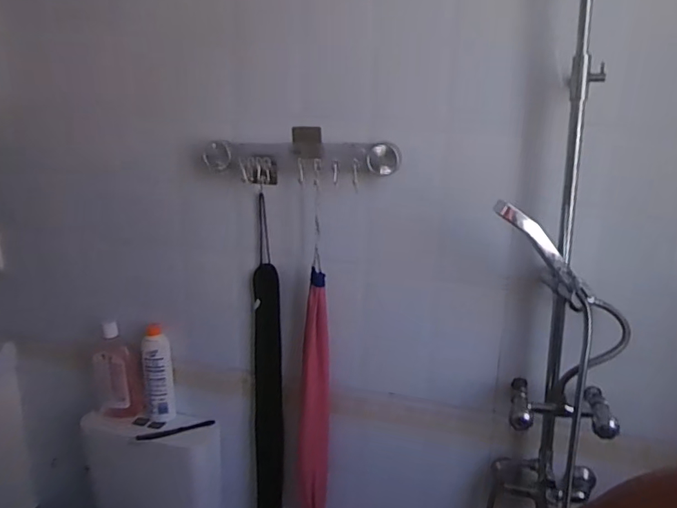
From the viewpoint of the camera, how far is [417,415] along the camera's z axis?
43.41 inches

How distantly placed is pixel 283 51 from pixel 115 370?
2.721ft

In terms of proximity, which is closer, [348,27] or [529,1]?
[529,1]

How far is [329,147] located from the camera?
97.6 cm

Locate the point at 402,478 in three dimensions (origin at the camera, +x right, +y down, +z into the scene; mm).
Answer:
(150, 521, 1158)

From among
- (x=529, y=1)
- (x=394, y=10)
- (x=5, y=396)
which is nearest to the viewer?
(x=529, y=1)

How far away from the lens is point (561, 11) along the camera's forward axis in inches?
32.20

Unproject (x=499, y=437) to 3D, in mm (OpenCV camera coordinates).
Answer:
(342, 389, 1045)

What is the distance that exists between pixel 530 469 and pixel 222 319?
0.754 metres

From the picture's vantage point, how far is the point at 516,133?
89.9 centimetres

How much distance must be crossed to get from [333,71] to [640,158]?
600mm

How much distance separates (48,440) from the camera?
140.3 centimetres

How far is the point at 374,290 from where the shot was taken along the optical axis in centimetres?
104.8

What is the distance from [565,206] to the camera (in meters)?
0.844

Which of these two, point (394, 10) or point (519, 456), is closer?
point (394, 10)

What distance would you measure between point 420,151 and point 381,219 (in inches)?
6.15

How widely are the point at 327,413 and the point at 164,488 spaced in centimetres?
50.7

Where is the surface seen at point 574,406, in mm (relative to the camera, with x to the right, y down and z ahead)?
(420, 272, 866)

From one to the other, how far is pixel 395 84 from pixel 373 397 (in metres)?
0.668

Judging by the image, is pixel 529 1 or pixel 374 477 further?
pixel 374 477

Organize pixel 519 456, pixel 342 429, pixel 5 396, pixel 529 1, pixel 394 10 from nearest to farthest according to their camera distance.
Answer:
pixel 529 1
pixel 394 10
pixel 519 456
pixel 342 429
pixel 5 396

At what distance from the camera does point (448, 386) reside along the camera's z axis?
105.8 cm

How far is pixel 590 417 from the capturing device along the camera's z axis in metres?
0.861
